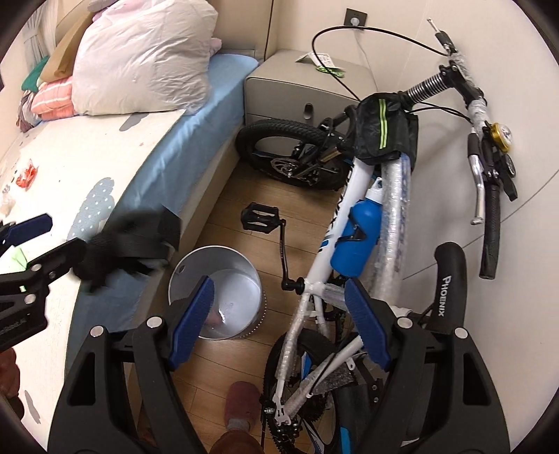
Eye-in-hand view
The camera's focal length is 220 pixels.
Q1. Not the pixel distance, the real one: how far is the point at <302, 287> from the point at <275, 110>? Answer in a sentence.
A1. Measured point to point, the point at <302, 287> and the point at <275, 110> are 55.2 cm apart.

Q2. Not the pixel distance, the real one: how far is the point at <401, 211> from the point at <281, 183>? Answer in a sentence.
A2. Measured point to point, the point at <401, 211> and the point at <281, 183> are 69.3 cm apart.

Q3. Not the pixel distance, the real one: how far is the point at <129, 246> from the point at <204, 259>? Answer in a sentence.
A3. Measured point to point, the point at <129, 246> and the point at <204, 259> are 41.2 cm apart.

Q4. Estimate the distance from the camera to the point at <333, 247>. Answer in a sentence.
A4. Looking through the camera, the point at <333, 247> is about 43.8 cm away.

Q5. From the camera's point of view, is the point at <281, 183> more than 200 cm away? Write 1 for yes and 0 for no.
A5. 0

